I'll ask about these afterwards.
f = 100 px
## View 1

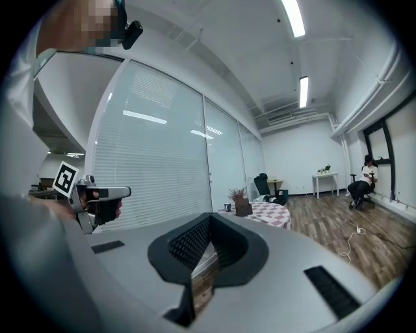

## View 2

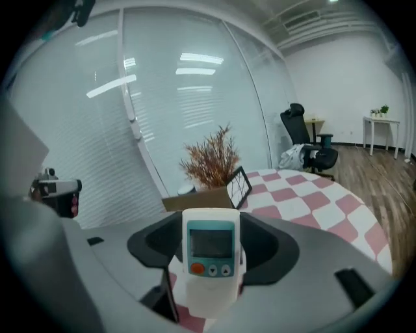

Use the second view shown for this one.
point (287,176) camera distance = 0.38 meters.
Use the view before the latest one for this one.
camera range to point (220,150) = 1.48 meters.
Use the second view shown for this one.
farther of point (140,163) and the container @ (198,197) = Point (140,163).
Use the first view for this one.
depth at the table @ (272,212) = 0.83 meters.
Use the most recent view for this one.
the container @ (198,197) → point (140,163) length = 0.43 meters.
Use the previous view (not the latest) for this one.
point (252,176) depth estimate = 2.32 meters.
